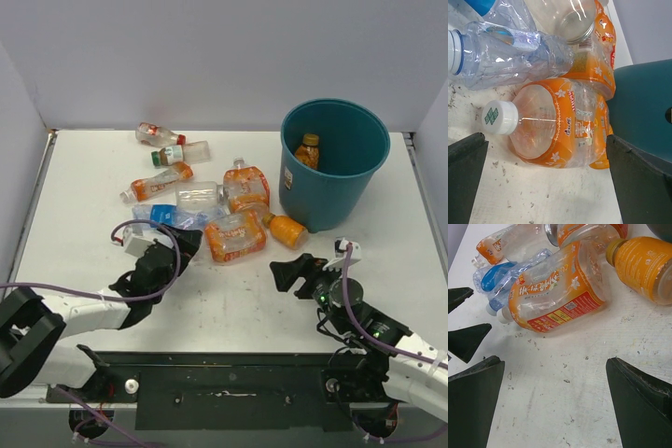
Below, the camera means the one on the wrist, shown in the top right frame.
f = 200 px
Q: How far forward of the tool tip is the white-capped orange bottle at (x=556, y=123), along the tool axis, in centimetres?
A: approximately 3cm
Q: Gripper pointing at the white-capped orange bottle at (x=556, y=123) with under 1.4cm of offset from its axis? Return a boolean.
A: false
